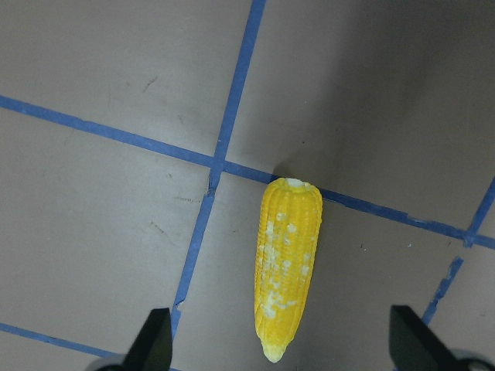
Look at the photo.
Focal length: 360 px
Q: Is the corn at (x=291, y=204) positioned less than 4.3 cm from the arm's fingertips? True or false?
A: false
